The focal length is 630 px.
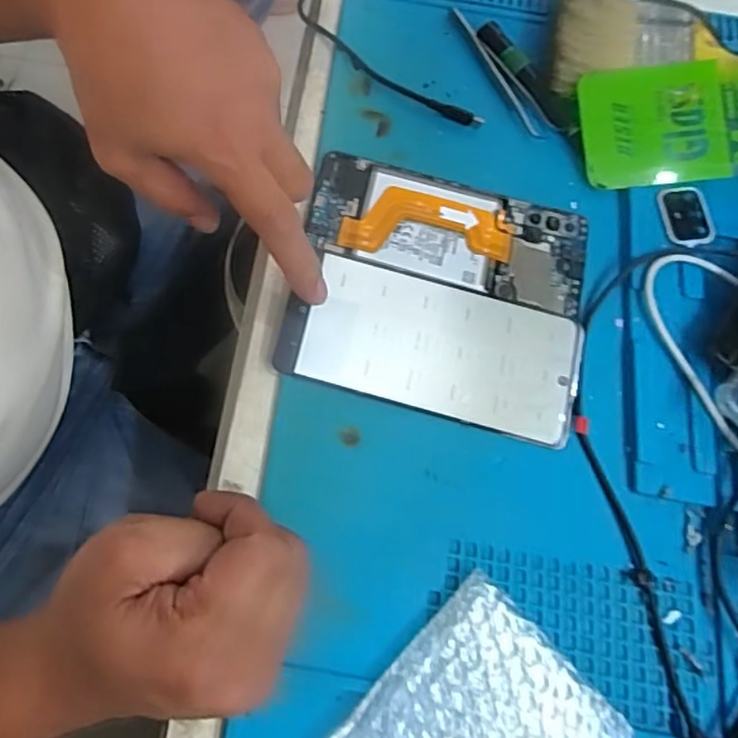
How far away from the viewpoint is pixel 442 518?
0.345 metres

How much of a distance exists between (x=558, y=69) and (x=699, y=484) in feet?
0.801

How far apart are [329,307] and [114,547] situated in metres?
0.161

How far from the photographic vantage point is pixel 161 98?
0.242 metres

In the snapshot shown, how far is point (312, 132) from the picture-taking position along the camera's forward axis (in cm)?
37.4

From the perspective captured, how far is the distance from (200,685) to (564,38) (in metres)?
0.392

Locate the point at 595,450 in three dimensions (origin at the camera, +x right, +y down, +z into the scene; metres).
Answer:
(0.113, 0.037, 0.363)

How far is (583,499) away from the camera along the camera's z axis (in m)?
0.360

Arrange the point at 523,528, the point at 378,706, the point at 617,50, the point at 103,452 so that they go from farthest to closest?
1. the point at 103,452
2. the point at 617,50
3. the point at 523,528
4. the point at 378,706

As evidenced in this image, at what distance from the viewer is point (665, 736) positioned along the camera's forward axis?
34.7 centimetres

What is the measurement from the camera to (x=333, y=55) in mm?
386

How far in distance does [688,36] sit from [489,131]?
0.140m

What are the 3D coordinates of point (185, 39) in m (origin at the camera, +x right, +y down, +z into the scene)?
(-0.075, -0.137, 0.235)

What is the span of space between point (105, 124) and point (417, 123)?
203 millimetres

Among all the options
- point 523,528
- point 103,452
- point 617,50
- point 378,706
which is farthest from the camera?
point 103,452

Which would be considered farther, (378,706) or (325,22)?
(325,22)

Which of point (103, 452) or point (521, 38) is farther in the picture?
point (103, 452)

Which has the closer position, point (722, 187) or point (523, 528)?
point (523, 528)

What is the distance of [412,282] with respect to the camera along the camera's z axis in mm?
356

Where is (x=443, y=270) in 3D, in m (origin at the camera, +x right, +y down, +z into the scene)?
(0.040, -0.059, 0.362)

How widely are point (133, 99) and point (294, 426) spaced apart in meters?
0.181

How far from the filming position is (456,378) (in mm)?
356

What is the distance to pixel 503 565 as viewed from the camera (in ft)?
1.139
